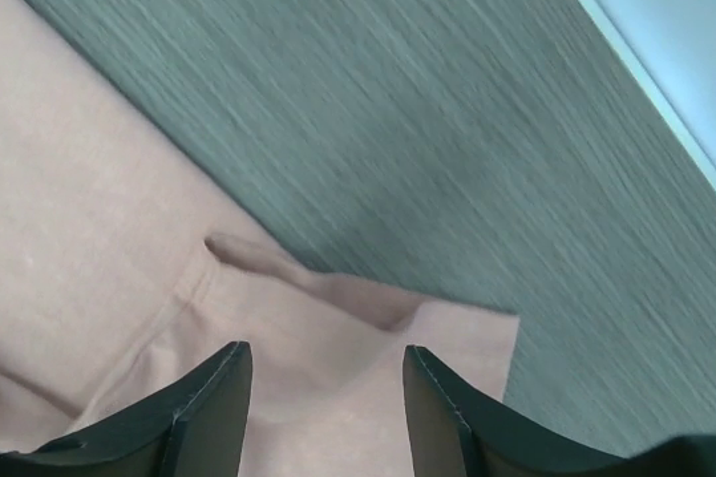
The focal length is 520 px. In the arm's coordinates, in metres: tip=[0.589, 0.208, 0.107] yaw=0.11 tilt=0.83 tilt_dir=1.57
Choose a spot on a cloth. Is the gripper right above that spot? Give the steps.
Cloth: at (83, 266)
Where the gripper would land: (307, 325)
Error right in the picture ≈ -0.094 m
Error up in the picture ≈ 0.025 m
Picture right, in the arm's axes = (cos(yaw), sin(yaw)) = (cos(0.11), sin(0.11)) = (0.994, 0.110)
Picture up, in the arm's axes = (-sin(yaw), cos(yaw)) = (-0.110, 0.994)
Move = error right · picture right + error up · picture up = -0.094 · (0.994, 0.110) + 0.025 · (-0.110, 0.994) = (-0.096, 0.015) m
New position = tip + move = (0.589, 0.208) + (-0.096, 0.015) = (0.493, 0.223) m
Length of the move = √((-0.096)² + 0.015²) = 0.097 m
Lined up (within 0.02 m)? 0.097 ≥ 0.02, so no
